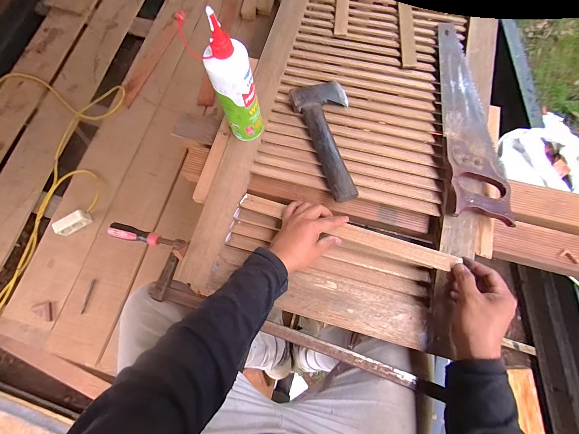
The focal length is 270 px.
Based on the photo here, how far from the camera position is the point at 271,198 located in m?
0.577

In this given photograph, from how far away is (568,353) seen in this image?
4.060ft

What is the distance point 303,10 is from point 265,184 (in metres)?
0.450

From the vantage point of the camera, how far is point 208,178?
55.0 cm

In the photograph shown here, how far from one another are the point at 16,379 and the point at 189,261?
1.834 metres

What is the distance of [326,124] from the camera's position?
1.844 feet

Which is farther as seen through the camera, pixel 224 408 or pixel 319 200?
pixel 319 200

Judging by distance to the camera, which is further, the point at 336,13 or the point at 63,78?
the point at 63,78

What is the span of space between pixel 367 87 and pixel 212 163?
0.376m

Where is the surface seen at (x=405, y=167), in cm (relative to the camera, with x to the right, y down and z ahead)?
(23.1, -9.8, 54.2)

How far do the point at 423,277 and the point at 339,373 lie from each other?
0.771 feet

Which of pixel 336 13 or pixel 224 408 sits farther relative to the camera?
pixel 336 13

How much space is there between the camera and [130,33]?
127.2 centimetres

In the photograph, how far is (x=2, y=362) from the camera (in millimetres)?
1513

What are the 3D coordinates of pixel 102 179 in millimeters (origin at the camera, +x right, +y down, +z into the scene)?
(-714, -142, 1047)

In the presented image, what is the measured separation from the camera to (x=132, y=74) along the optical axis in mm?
1194

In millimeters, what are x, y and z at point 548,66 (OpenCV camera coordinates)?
(1798, -1047, 1903)

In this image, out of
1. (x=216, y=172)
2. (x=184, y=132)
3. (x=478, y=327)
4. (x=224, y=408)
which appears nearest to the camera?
(x=478, y=327)

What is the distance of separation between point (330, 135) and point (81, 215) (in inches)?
37.07

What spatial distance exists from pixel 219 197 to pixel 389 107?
1.333 ft

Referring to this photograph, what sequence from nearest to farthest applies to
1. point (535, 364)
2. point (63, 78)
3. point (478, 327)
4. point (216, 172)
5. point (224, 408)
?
point (478, 327) < point (224, 408) < point (216, 172) < point (63, 78) < point (535, 364)

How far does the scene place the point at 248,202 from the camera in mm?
535

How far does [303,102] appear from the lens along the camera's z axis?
0.564 metres
